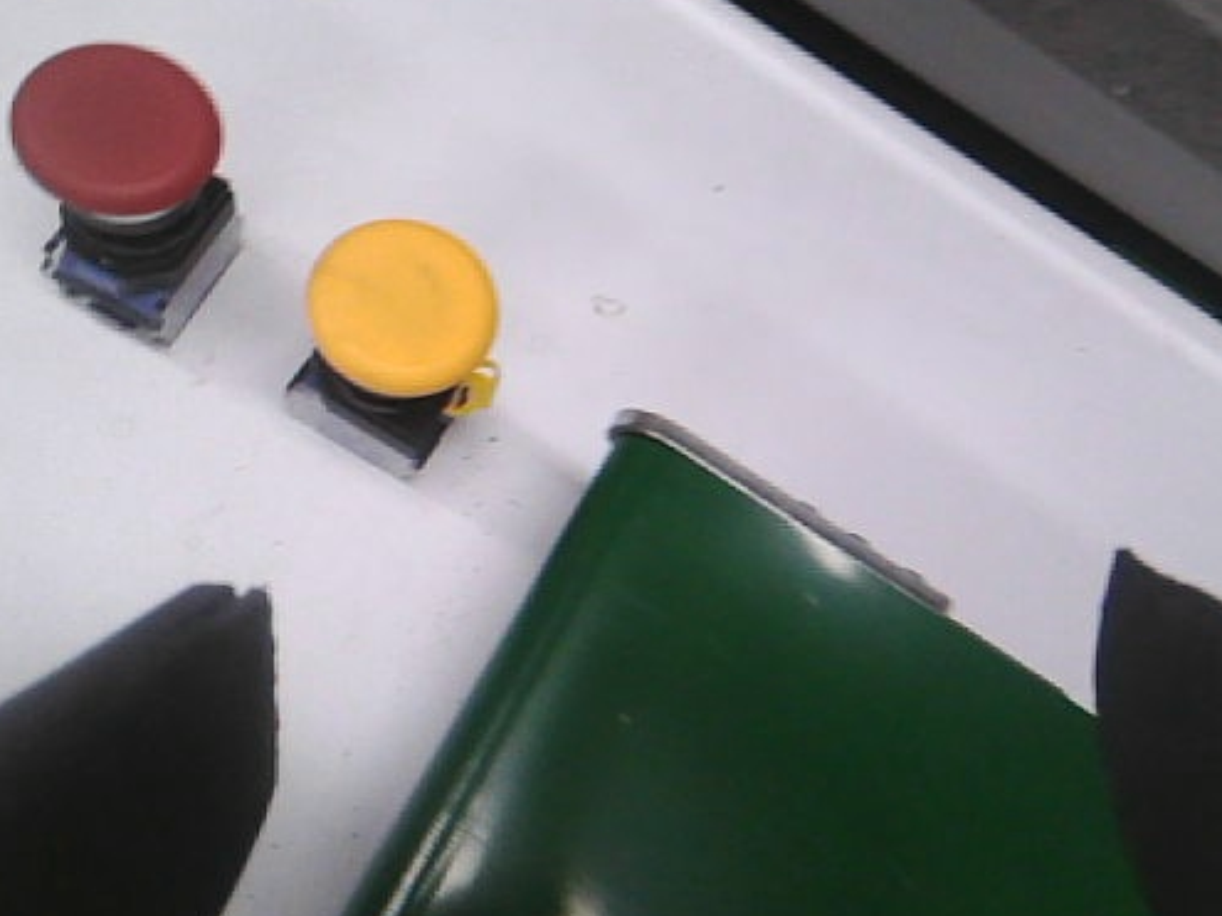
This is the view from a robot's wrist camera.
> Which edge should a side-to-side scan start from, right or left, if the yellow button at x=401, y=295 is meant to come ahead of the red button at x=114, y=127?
Right
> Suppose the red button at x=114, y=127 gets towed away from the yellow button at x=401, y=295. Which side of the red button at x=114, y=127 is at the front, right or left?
Left
